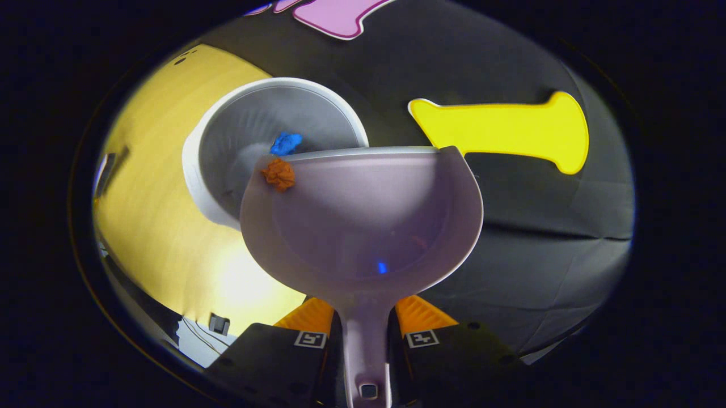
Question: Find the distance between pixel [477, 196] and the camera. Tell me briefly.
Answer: 13.6 centimetres, roughly.

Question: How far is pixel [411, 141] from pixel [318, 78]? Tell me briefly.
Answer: That's roughly 26.2 centimetres.

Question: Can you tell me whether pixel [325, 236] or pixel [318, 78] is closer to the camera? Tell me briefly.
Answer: Pixel [325, 236], it seems.

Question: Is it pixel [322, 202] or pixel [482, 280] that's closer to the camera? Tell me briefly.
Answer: Pixel [322, 202], I think.

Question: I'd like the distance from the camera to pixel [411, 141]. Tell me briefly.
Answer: That's 34.4 centimetres.

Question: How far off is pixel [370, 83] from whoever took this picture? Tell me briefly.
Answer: Somewhere near 24.8 centimetres.

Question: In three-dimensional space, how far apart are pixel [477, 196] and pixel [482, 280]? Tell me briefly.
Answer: About 49.0 centimetres.

